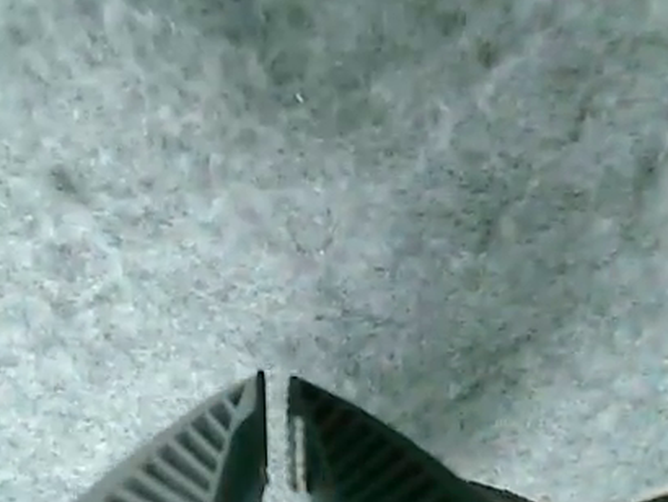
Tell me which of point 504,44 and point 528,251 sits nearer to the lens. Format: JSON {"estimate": "point 504,44"}
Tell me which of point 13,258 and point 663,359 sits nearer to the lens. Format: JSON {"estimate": "point 13,258"}
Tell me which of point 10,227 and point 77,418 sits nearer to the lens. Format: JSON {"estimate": "point 10,227"}
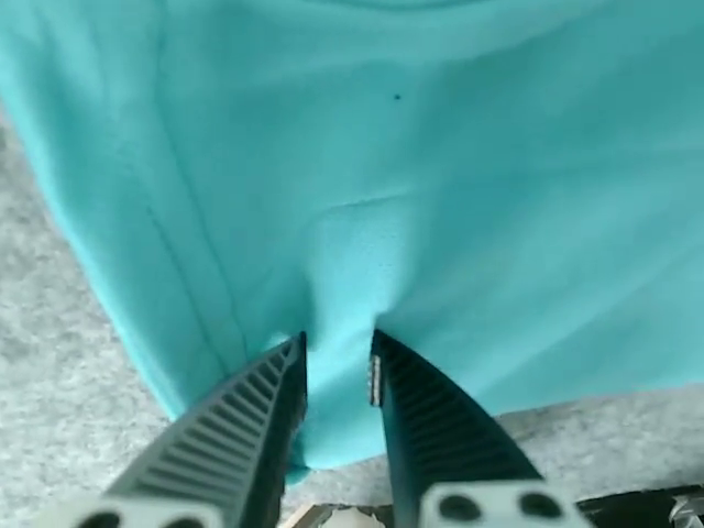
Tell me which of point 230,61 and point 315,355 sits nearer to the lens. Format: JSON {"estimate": "point 230,61"}
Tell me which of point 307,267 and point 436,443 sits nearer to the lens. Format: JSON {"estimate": "point 436,443"}
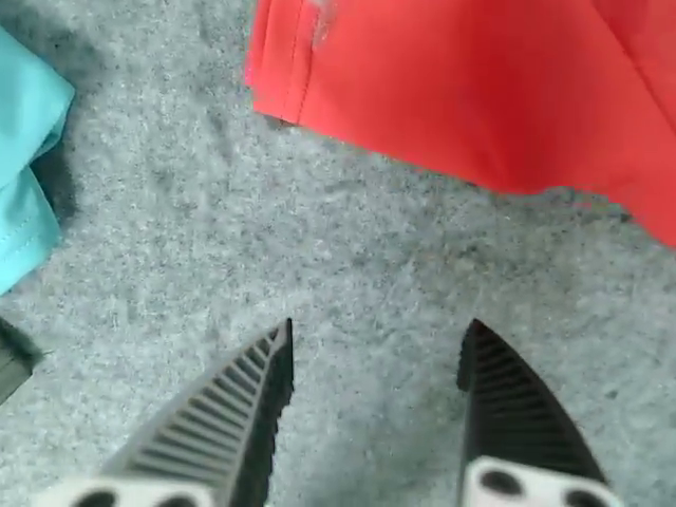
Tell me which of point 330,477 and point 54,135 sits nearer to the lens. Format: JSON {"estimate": "point 54,135"}
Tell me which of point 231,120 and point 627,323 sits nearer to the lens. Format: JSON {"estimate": "point 231,120"}
